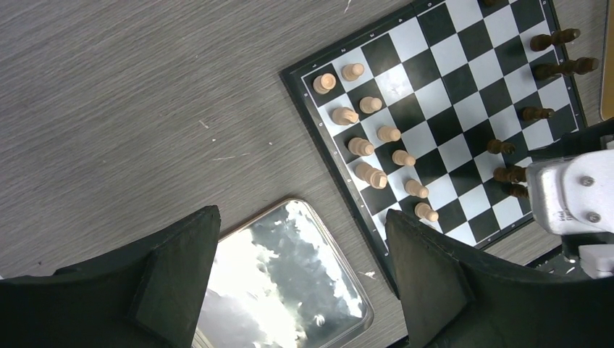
Query: To grab the board at [444, 54], should the gripper move toward the right or left side of the image?
Result: Right.
Query: After a quarter turn to the left, which edge would the board at [444, 54] be closer to, the bottom or top?
Result: Top.
